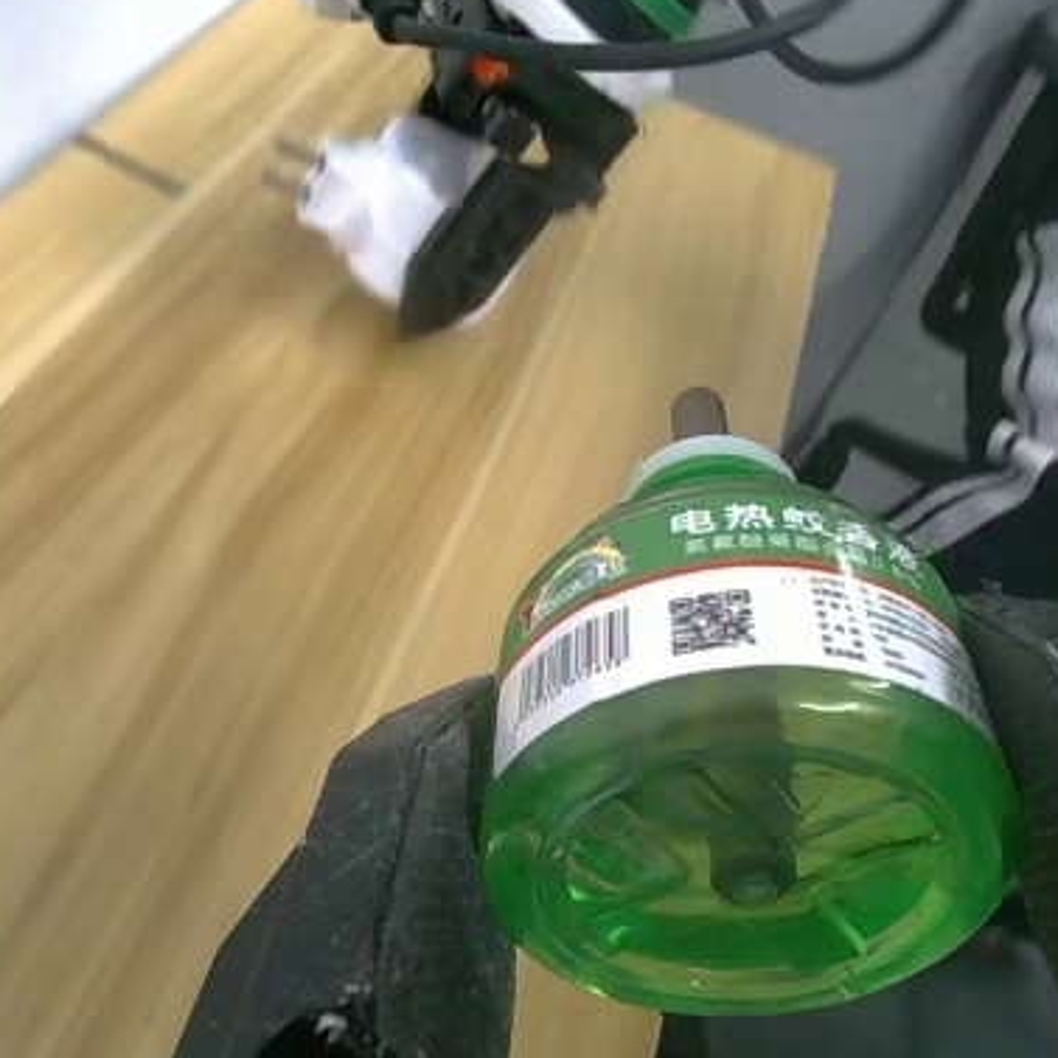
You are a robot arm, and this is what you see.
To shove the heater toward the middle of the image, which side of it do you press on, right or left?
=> left
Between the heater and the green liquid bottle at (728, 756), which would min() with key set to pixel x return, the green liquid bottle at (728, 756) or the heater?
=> the heater
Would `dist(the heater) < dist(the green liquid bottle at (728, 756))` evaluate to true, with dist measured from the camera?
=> no
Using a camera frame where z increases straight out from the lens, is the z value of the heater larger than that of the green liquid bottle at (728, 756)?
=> yes
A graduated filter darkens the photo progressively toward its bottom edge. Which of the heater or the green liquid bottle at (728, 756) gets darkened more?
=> the green liquid bottle
